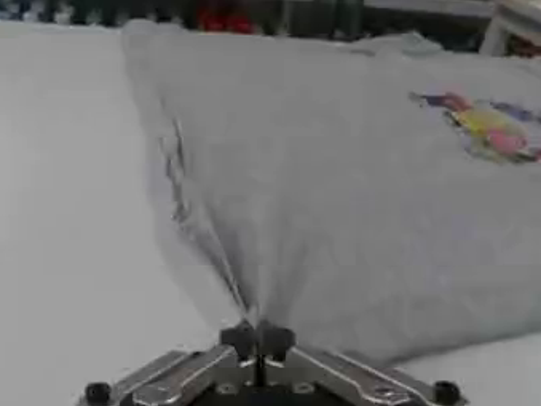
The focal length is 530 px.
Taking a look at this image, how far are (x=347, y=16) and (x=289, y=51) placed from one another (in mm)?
794

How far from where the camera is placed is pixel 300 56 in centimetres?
57.4

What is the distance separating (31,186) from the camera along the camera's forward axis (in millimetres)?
296

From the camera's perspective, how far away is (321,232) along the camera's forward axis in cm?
30.0

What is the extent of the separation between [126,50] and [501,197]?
1.176 ft

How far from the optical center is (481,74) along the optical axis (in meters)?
0.611

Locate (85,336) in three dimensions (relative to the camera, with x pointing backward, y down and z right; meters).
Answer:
(-0.214, 0.056, -0.078)

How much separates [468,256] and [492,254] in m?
0.017

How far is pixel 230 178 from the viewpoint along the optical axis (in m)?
0.333

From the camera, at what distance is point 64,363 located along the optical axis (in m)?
0.201

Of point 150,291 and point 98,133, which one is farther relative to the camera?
point 98,133

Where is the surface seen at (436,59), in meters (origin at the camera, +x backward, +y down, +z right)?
(-0.626, -0.164, 0.189)

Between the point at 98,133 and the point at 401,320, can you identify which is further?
the point at 98,133

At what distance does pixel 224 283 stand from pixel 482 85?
0.434 m

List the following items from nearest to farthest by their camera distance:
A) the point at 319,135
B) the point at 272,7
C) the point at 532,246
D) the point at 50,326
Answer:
the point at 50,326
the point at 532,246
the point at 319,135
the point at 272,7

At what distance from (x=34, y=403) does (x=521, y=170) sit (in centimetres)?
37.5

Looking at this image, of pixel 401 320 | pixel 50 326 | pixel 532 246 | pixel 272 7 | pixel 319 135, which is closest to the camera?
pixel 50 326

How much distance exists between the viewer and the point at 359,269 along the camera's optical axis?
0.277m

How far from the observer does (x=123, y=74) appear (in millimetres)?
461

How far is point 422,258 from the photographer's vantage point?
0.297 metres

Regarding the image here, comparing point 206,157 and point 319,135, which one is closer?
point 206,157

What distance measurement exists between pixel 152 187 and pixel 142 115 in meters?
0.104

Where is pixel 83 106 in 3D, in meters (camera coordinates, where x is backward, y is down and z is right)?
(-0.397, -0.075, -0.145)
